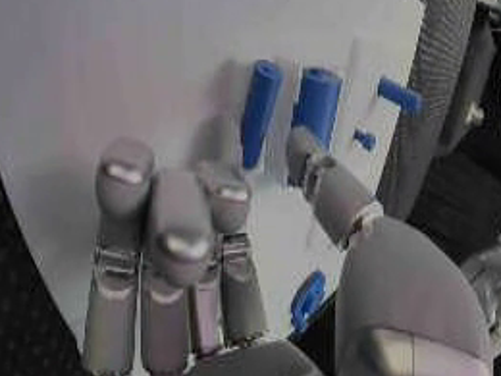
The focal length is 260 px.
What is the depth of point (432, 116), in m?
0.46
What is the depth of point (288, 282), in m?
0.28
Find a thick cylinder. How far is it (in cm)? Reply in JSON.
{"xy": [320, 101], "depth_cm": 13.9}
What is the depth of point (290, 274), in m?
0.27
